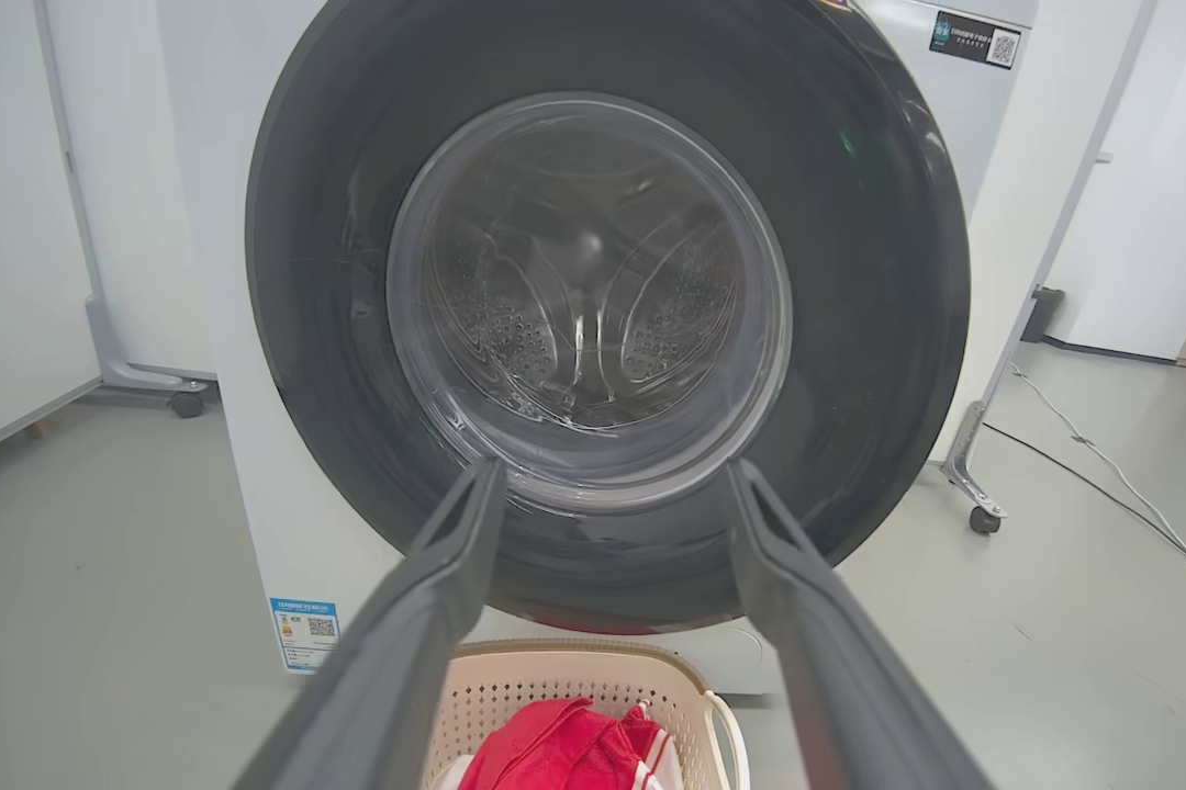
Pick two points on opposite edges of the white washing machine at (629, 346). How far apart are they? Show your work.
Actual size ≈ 50.6 cm
Endpoints: (213, 346), (961, 346)
Size in the image = 961 − 213 = 748 px
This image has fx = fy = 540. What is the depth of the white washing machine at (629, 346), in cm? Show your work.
Depth = focal length × actual size ÷ size in the image = 540 × 50.6 ÷ 748 = 36.5 cm
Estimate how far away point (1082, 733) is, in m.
0.62
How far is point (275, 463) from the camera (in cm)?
45.2
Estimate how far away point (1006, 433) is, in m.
1.51
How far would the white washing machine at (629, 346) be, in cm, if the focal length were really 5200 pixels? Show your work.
Depth = focal length × actual size ÷ size in the image = 5200 × 50.6 ÷ 748 = 351.8 cm
